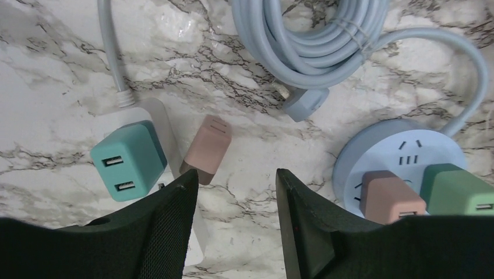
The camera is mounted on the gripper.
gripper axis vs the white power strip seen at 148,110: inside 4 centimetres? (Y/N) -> N.
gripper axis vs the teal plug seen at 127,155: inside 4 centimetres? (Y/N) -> N.
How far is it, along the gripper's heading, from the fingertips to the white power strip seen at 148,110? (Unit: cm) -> Approximately 6.0 centimetres.
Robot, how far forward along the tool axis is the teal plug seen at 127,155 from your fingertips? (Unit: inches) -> Approximately 0.4 inches.
